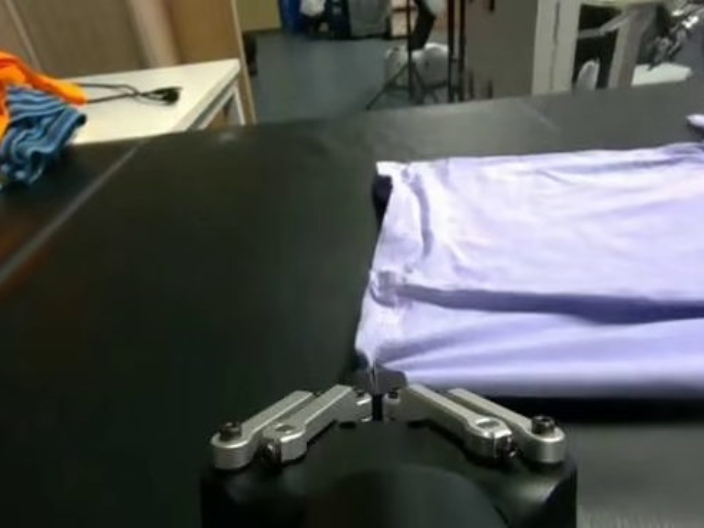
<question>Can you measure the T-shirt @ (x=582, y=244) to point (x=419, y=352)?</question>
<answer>14.9 cm</answer>
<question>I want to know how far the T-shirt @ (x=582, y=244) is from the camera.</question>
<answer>32.6 cm</answer>
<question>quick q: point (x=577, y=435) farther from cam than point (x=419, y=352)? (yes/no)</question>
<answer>No</answer>
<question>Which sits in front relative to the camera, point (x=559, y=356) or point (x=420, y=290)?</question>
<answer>Point (x=559, y=356)</answer>
